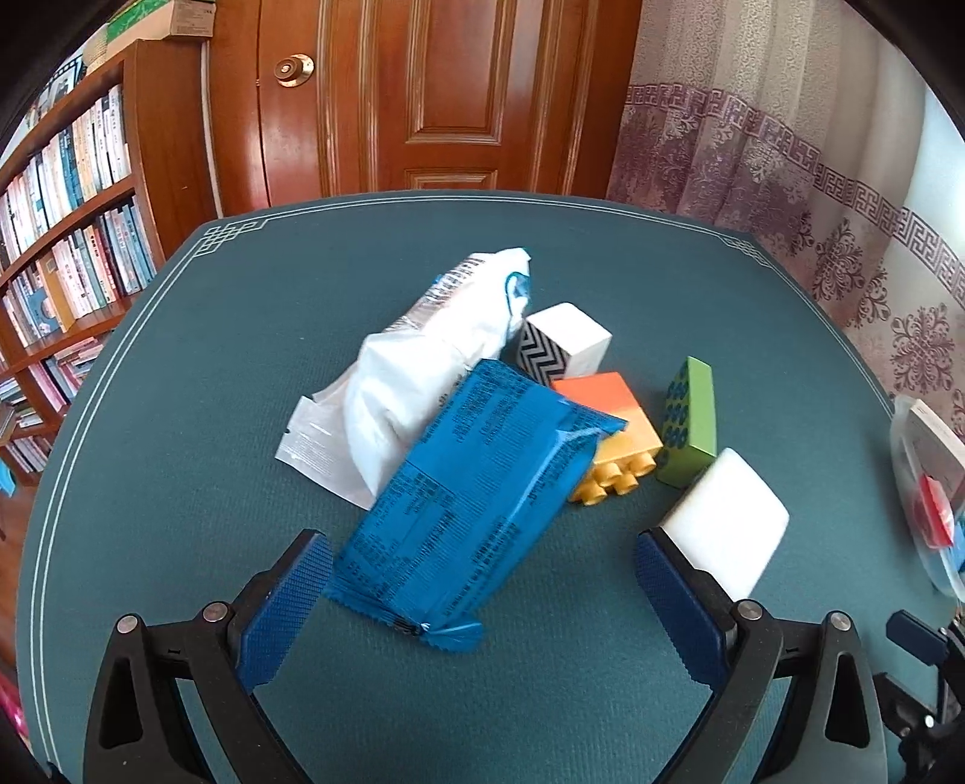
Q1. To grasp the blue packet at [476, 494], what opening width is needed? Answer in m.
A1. 0.048 m

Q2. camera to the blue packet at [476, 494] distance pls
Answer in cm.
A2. 10.7 cm

